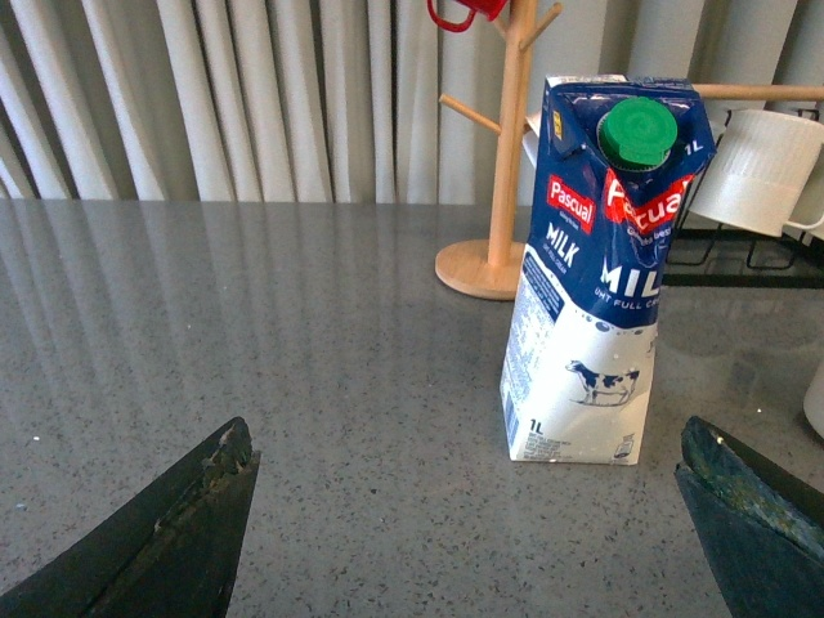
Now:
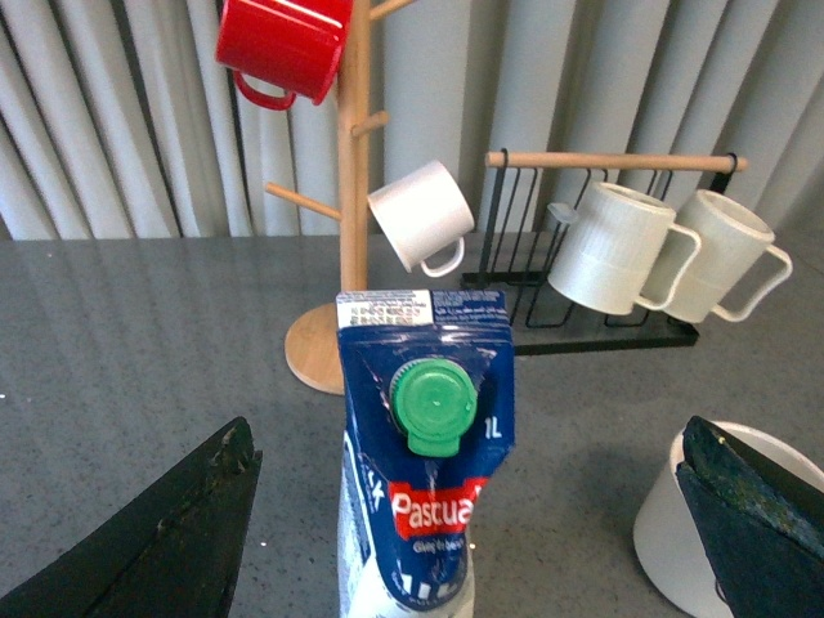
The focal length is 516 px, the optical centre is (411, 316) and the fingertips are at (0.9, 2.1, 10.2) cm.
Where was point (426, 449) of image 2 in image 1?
[636, 159]
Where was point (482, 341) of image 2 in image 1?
[676, 99]
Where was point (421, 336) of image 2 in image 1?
[624, 89]
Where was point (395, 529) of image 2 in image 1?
[608, 220]
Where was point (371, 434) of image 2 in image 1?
[587, 148]
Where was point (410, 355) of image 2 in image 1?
[616, 99]
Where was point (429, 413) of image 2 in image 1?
[637, 132]
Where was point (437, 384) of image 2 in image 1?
[642, 113]
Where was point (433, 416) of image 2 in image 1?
[640, 134]
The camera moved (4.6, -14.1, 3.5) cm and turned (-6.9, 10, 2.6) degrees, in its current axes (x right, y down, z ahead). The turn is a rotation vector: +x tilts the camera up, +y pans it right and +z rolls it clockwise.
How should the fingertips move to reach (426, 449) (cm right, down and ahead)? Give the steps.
Match in image 1: (636, 159)
Lens distortion: small
Without the rotation = (636, 159) rotated by (6.9, -10, -2.6) degrees = (534, 91)
Parallax in y = 91 - 449 = -358 px
Pixels from centre = 91 - 316 = -225 px
Depth = (focal length · move down - pixels from centre · move ahead) / parallax = (516 · (-14.1) - (-225) · 3.5) / (-358) = (-7275.6 - (-787.5)) / (-358) = -6488.1 / (-358) = 18.1 cm
Right of the camera = (x - centre x) · depth / focal length = (426 - 411) · 18.1 / 516 = 0.5 cm
Down from the camera = (y - centre y) · depth / focal length = (449 - 316) · 18.1 / 516 = 4.7 cm
Offset = (right, down, depth) - fingertips = (0.5, 4.7, 18.1) - (0.9, 2.1, 10.2) = (-0.4, 2.6, 7.9) cm
Between the fingers? no
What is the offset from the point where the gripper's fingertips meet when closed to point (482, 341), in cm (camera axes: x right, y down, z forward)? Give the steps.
Match in image 1: (676, 99)
Lens distortion: small
Without the rotation = (676, 99) rotated by (6.9, -10, -2.6) degrees = (571, 30)
Parallax in y = 30 - 341 = -311 px
Pixels from centre = 30 - 316 = -286 px
Depth = (focal length · move down - pixels from centre · move ahead) / parallax = (516 · (-14.1) - (-286) · 3.5) / (-311) = (-7275.6 - (-1001)) / (-311) = -6274.6 / (-311) = 20.2 cm
Right of the camera = (x - centre x) · depth / focal length = (482 - 411) · 20.2 / 516 = 2.8 cm
Down from the camera = (y - centre y) · depth / focal length = (341 - 316) · 20.2 / 516 = 1.0 cm
Offset = (right, down, depth) - fingertips = (2.8, 1.0, 20.2) - (0.9, 2.1, 10.2) = (1.9, -1.1, 10.0) cm
Between the fingers? no
